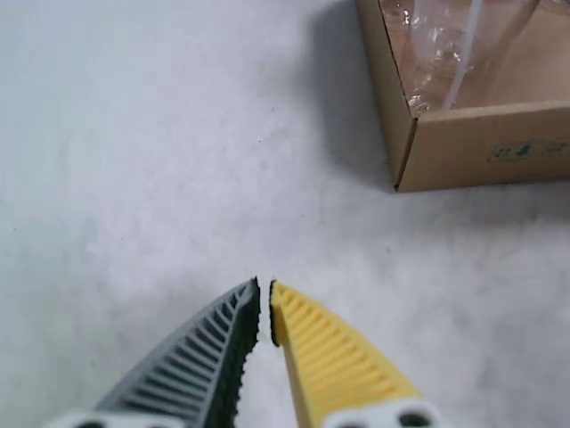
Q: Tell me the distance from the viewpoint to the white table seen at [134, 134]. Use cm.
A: The camera is 23.8 cm from the white table seen at [134, 134].
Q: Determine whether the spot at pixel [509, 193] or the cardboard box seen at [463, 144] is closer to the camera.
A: Looks like the cardboard box seen at [463, 144].
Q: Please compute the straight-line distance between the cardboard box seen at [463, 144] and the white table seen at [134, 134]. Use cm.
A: Best guess: 17.9 cm.
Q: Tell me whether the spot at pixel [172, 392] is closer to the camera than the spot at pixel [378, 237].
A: Yes.
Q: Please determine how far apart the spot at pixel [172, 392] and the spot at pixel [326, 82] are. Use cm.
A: They're about 20.1 cm apart.
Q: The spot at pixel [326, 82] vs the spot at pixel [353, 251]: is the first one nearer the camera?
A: No.
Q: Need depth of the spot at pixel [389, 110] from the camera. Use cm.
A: I'd estimate 19.7 cm.
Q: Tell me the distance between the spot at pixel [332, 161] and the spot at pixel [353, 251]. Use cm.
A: 5.2 cm
